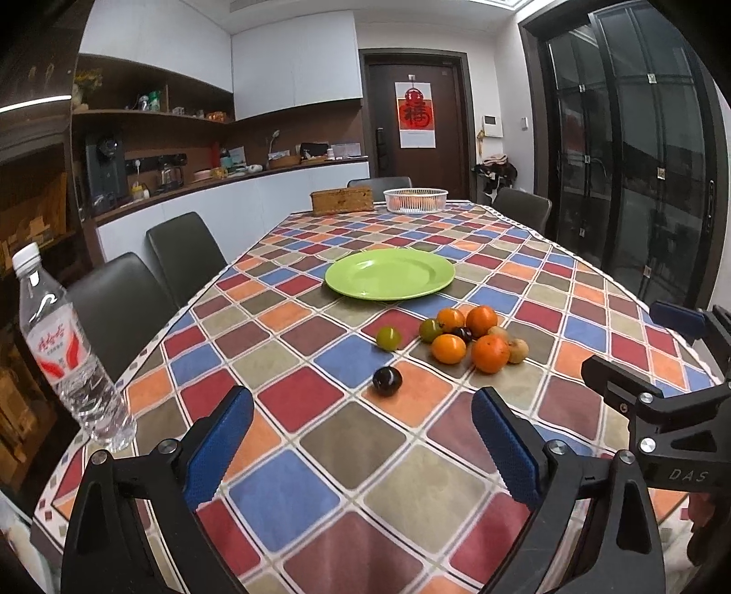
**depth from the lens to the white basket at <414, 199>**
Roughly 97.5 centimetres.

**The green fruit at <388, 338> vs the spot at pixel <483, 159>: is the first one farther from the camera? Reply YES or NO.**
NO.

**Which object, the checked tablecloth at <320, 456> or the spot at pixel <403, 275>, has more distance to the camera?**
The spot at pixel <403, 275>.

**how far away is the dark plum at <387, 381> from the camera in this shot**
Roughly 24.9 centimetres.

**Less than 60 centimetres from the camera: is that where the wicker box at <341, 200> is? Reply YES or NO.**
NO.

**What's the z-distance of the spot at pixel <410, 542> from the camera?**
Roughly 13.4 centimetres.

